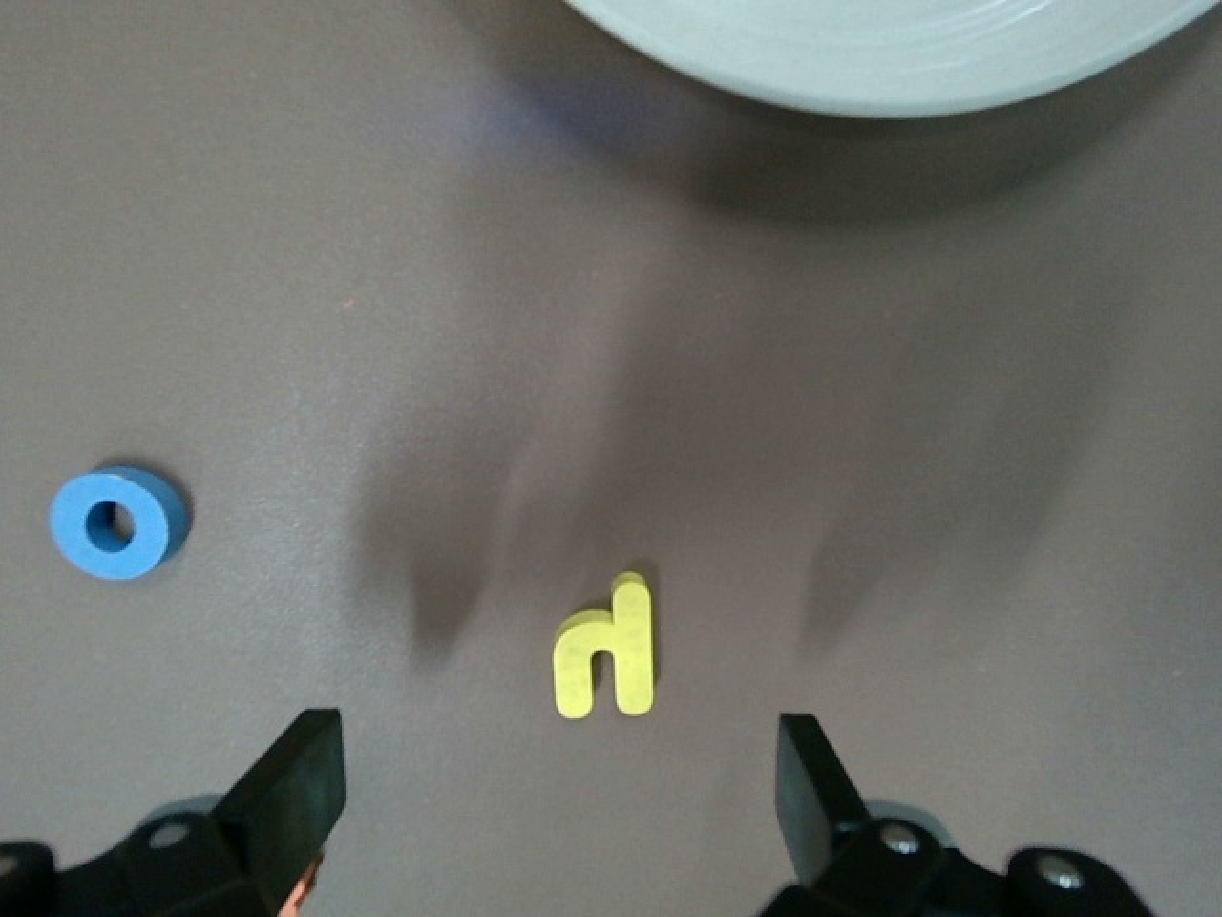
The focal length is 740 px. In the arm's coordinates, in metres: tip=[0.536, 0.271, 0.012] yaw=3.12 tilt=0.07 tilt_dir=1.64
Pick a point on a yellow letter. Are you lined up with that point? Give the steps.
Yellow letter: pixel (621, 631)
Going straight down, the gripper lands at: (569, 701)
Offset right in the image ≈ 0.013 m
Offset up in the image ≈ 0.018 m
Image right, in the arm's axes = (cos(yaw), sin(yaw)) = (cos(3.12), sin(3.12)) = (-1.000, 0.022)
Image up, in the arm's axes = (-sin(yaw), cos(yaw)) = (-0.022, -1.000)
Move = offset right × image right + offset up × image up = 0.013 × (-1.000, 0.022) + 0.018 × (-0.022, -1.000) = (-0.013, -0.018) m
New position = tip + move = (0.536, 0.271) + (-0.013, -0.018) = (0.523, 0.253) m
Length of the move = √((-0.013)² + (-0.018)²) = 0.022 m
Lined up (within 0.02 m)? 0.022 ≥ 0.02, so no
